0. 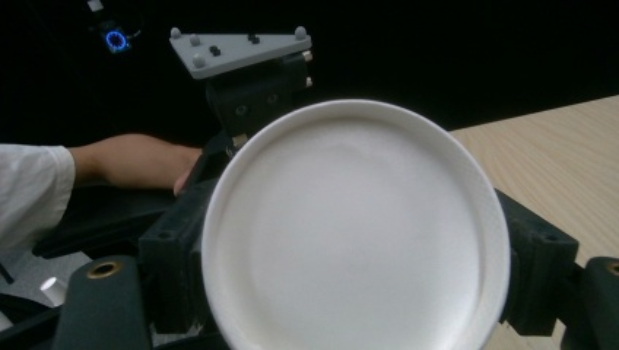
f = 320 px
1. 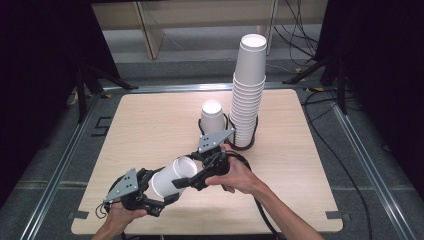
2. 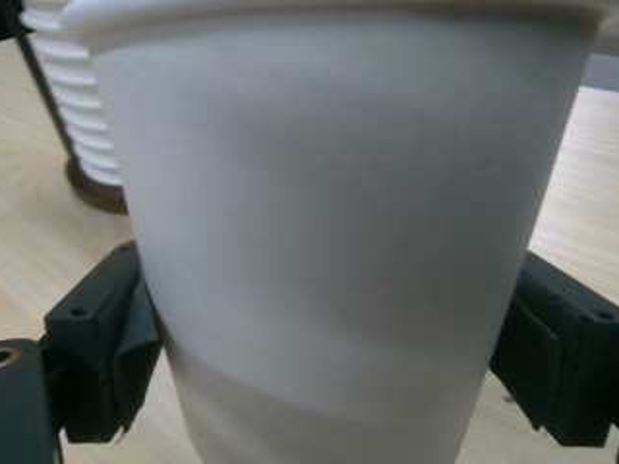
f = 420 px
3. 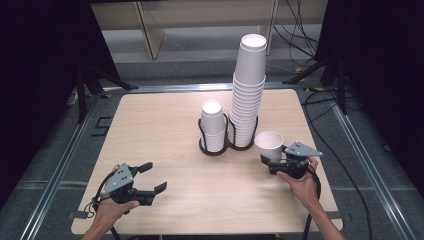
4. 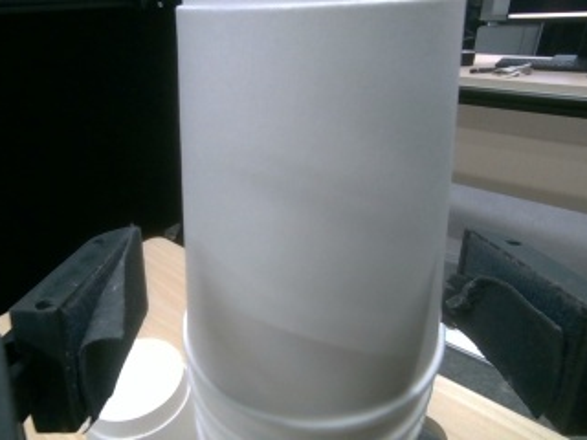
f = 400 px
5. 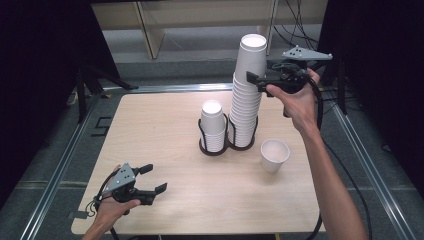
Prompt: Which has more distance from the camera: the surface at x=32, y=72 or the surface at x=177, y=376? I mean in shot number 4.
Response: the surface at x=32, y=72

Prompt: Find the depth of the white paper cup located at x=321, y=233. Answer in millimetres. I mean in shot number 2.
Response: 47 mm

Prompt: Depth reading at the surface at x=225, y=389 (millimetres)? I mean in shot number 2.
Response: 65 mm

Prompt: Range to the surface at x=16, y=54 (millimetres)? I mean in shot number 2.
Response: 459 mm

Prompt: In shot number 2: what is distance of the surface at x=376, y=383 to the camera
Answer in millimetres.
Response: 60 mm

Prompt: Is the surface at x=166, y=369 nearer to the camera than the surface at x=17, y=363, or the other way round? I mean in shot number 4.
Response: the surface at x=17, y=363

